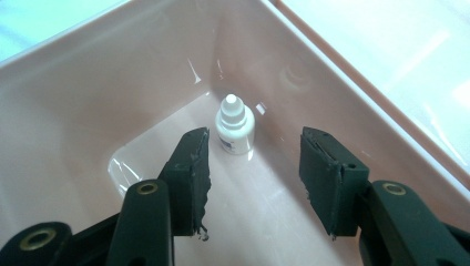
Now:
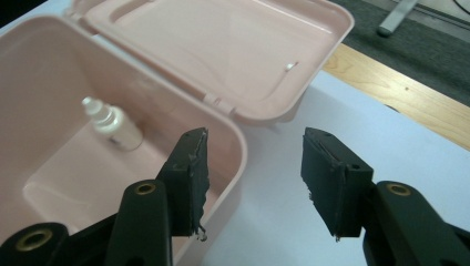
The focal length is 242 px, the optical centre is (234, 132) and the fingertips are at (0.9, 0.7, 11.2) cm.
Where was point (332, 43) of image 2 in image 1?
out of view
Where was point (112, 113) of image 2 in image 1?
[246, 117]
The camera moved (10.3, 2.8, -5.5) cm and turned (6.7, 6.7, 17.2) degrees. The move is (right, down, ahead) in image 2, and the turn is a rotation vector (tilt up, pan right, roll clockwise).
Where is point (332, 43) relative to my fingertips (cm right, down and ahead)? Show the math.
In image 1: out of view, so can't triangulate
Depth by eye ≈ 21.3 cm
Right of the camera = (x - centre x) × depth / focal length = (332 - 234) × 21.3 / 242 = 8.6 cm
Down from the camera = (y - centre y) × depth / focal length = (43 - 132) × 21.3 / 242 = -7.8 cm
From the fingertips = (right, down, depth) - fingertips = (8.6, -7.8, 21.3) - (0.9, 0.7, 11.2) = (7.7, -8.5, 10.1) cm
Would the fingertips close on that exact spot? no
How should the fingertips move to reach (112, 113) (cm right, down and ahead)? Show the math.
In image 1: (246, 117)
Lens distortion: small
With the camera's turn undone = (246, 117) rotated by (-6.7, -6.7, -17.2) degrees = (217, 146)
Shift in x = 217 - 112 = 105 px
Pixels from centre = 217 - 234 = -17 px
Depth = (focal length × move right - pixels from centre × move ahead) / shift = (242 × 10.3 - (-17) × (-5.5)) / 105 = (2492.6 - 93.5) / 105 = 2399.1 / 105 = 22.8 cm
Right of the camera = (x - centre x) × depth / focal length = (112 - 234) × 22.8 / 242 = -11.5 cm
Down from the camera = (y - centre y) × depth / focal length = (113 - 132) × 22.8 / 242 = -1.8 cm
From the fingertips = (right, down, depth) - fingertips = (-11.5, -1.8, 22.8) - (0.9, 0.7, 11.2) = (-12.4, -2.5, 11.6) cm
Would the fingertips close on that exact spot? no
